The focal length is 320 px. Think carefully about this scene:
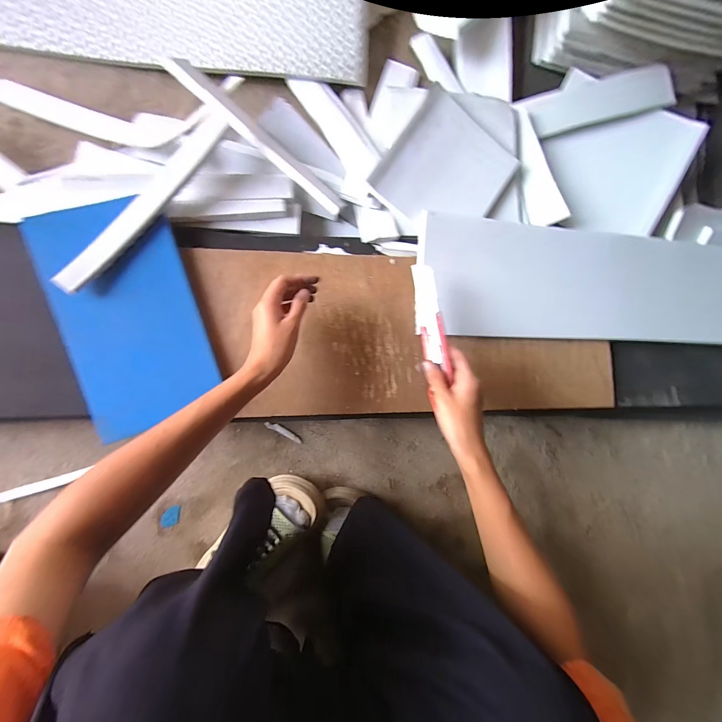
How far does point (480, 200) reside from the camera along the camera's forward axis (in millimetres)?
465

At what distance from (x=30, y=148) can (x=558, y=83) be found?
82.4cm

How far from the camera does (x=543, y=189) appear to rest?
0.492 metres

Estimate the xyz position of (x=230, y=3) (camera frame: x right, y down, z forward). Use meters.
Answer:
(-0.193, -0.529, 0.473)

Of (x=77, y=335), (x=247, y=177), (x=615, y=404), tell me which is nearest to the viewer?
(x=77, y=335)

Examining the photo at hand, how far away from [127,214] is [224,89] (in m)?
0.231

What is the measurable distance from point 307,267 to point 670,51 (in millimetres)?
697

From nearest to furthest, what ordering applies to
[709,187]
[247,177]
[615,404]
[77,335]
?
1. [77,335]
2. [247,177]
3. [615,404]
4. [709,187]

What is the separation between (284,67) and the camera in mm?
489

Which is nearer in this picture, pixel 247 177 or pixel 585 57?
pixel 247 177

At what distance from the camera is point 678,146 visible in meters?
0.500

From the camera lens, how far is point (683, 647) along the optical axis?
24.04 inches

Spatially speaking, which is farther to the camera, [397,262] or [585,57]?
[585,57]

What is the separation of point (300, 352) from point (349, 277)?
127 millimetres

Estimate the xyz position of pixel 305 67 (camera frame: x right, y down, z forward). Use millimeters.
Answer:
(-85, -450, 492)

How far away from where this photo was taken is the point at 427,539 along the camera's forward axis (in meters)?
0.535

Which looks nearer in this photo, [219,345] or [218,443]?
[219,345]

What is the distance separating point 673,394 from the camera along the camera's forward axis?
50.7 centimetres

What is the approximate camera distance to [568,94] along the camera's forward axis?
0.527 meters

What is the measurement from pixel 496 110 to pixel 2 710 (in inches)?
28.72

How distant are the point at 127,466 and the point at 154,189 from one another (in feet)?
1.096

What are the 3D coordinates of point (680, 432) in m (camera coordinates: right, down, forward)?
(0.605, 0.136, 0.607)

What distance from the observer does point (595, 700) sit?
0.226 metres
